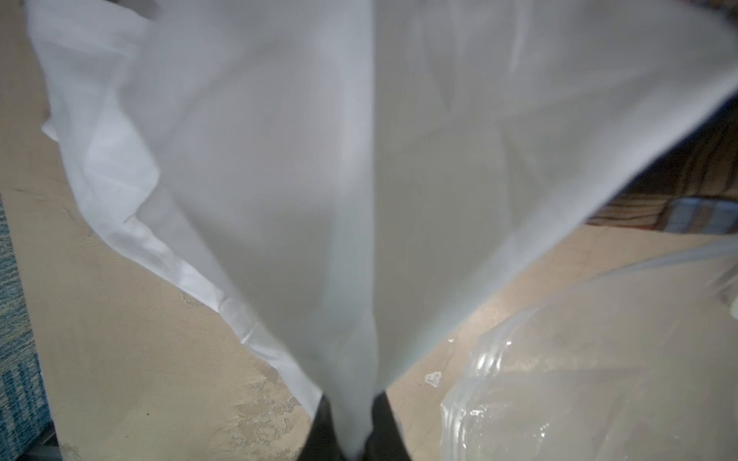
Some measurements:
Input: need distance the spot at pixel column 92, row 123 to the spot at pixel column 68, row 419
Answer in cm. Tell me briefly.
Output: That's roughly 28.3 cm.
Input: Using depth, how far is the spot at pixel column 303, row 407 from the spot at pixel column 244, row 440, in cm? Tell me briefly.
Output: Close to 7.8 cm.
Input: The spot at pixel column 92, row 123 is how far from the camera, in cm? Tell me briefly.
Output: 18.2 cm.
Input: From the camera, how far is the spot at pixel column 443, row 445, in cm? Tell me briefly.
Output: 26.5 cm or so.
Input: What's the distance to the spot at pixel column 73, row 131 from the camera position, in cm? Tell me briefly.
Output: The depth is 18.1 cm.
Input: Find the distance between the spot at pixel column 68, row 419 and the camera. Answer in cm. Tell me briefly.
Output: Around 25.9 cm.
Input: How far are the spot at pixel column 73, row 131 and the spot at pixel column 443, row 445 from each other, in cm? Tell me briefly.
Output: I get 40.7 cm.
